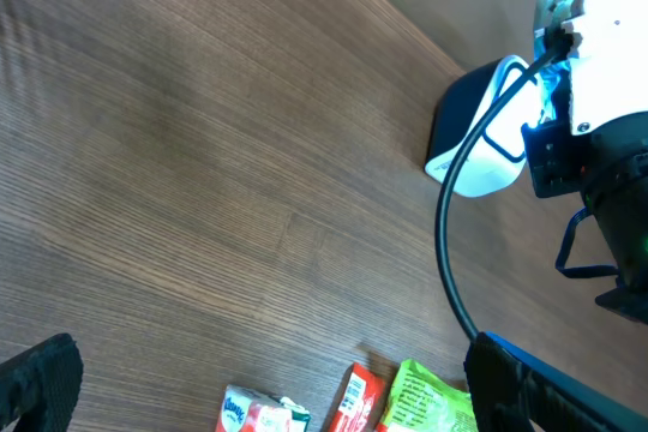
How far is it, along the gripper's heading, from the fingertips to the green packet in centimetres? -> 16.3
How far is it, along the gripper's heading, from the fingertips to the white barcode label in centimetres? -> 16.6
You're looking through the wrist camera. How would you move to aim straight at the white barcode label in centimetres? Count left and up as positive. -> [-6.9, -20.5]
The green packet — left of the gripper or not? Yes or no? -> no
